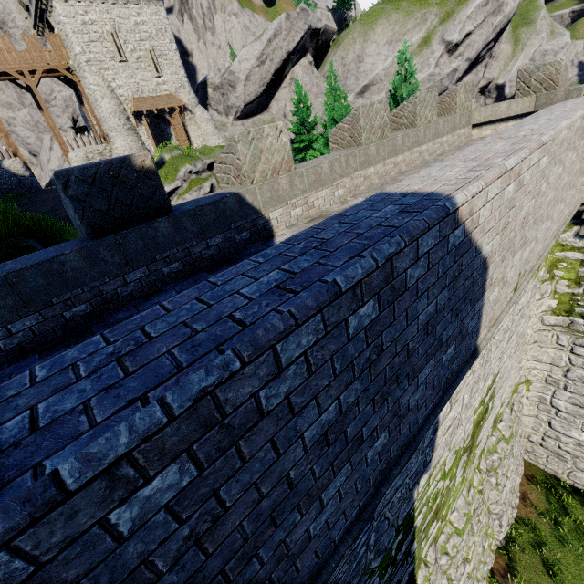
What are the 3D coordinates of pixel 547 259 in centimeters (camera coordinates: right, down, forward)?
(835, -106, 956)

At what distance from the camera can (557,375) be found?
1167 cm

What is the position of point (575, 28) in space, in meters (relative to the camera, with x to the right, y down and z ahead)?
(45.76, -42.51, 47.16)

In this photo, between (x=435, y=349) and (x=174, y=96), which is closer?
(x=435, y=349)

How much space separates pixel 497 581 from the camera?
11.2m

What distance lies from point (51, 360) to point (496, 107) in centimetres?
1521

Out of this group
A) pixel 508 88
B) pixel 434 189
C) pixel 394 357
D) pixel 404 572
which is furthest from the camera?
pixel 508 88

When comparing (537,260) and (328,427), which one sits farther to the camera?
(537,260)

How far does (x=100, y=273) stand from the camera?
437 cm

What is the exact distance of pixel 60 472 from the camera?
1018 mm

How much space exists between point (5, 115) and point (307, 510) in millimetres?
82163

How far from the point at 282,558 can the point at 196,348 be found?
70.1 inches

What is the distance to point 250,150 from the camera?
5.81 meters

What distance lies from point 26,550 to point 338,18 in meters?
81.9

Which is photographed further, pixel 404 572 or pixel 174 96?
pixel 174 96

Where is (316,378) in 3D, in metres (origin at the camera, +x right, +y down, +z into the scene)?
(0.15, 0.54, 1.83)

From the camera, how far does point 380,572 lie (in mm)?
5586

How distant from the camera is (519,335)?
9859 millimetres

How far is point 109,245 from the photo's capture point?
4.36 m

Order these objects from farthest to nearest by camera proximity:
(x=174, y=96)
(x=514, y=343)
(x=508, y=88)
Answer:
(x=508, y=88) > (x=174, y=96) > (x=514, y=343)

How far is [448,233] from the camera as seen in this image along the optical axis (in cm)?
266

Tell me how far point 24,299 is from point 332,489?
4.42m

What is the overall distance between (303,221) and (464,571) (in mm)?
12547
